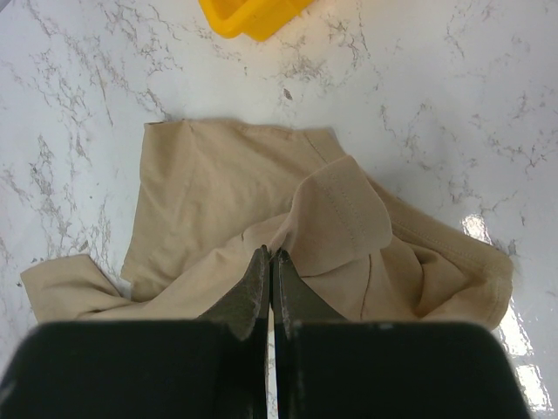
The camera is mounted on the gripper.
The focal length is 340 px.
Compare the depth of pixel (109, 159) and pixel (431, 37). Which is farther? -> Pixel (109, 159)
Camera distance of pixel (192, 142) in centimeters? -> Roughly 37.7 cm
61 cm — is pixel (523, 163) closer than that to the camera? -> Yep
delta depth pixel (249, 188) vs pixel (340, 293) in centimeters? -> Roughly 14.7 cm
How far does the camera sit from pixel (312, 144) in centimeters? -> Roughly 31.6 cm
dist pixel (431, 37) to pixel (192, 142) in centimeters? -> Roughly 25.0 cm
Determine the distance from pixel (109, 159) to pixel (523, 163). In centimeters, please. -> Roughly 44.3 cm
